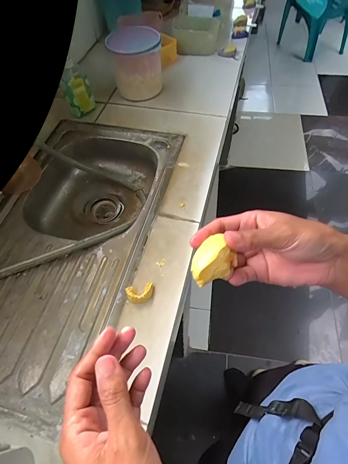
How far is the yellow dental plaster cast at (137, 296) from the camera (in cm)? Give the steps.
Edges: (125, 293), (154, 288)
Actual size: about 5.8 cm
Size in the image = sqrt((154 - 125)^2 + (293 - 288)^2) = 29 px
Focal length: about 270 px
Depth = focal length * actual size / size in the image = 270 * 5.8 / 29 = 54.0 cm
